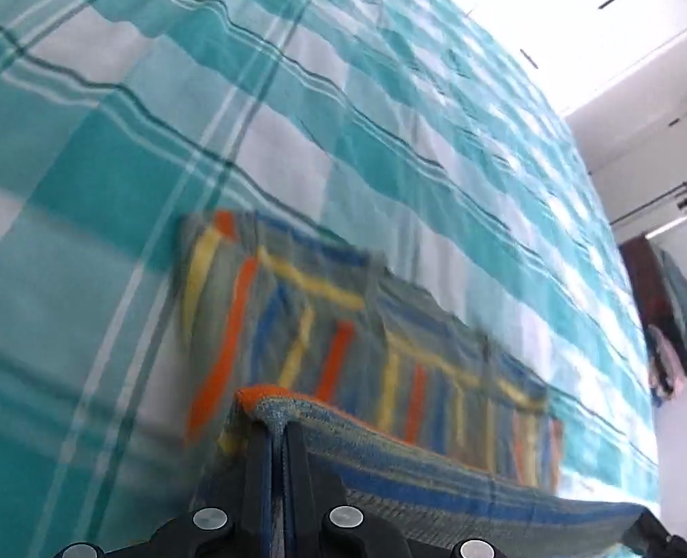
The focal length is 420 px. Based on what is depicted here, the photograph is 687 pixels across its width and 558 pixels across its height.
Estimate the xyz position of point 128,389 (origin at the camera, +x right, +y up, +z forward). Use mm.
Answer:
(-93, -48, 162)

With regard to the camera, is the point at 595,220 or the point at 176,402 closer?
the point at 176,402

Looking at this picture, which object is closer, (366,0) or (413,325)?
(413,325)

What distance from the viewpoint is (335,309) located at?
0.267 meters

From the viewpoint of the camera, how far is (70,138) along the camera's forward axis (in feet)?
0.610

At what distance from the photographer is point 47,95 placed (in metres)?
0.183

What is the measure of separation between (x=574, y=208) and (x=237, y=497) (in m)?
0.947

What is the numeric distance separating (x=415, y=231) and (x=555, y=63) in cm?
202.7

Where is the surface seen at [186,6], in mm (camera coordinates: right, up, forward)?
(-122, 244, 294)

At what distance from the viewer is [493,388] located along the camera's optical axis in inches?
14.08

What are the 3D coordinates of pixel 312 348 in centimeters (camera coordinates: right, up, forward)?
(-1.7, -4.0, 24.1)

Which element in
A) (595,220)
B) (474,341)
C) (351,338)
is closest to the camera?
(351,338)

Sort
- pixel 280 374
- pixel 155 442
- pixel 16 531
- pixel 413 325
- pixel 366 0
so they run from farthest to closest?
1. pixel 366 0
2. pixel 413 325
3. pixel 280 374
4. pixel 155 442
5. pixel 16 531

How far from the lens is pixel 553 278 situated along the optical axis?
0.553 m

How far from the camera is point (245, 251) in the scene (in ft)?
0.773

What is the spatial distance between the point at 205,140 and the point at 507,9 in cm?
200.2

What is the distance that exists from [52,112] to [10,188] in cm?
5.7

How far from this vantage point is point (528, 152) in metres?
0.759

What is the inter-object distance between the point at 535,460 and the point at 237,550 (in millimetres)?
389

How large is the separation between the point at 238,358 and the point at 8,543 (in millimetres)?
142

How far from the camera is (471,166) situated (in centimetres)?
51.6

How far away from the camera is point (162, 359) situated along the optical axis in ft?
0.585

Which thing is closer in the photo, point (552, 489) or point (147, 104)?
point (147, 104)
